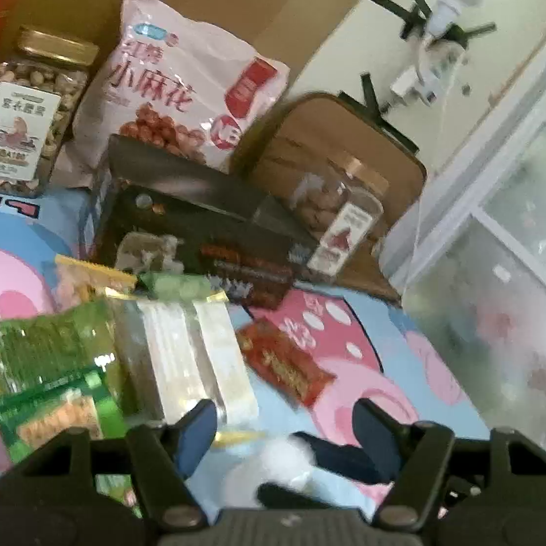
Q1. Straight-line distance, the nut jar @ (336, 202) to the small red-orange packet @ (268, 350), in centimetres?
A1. approx. 21.8 centimetres

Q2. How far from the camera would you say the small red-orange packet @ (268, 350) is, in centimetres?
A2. approx. 30.5 centimetres

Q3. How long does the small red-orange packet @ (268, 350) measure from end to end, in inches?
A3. approx. 3.4 inches

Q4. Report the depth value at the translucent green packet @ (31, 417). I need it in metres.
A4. approx. 0.123 metres

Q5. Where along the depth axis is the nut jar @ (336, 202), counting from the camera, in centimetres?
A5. approx. 42.2 centimetres

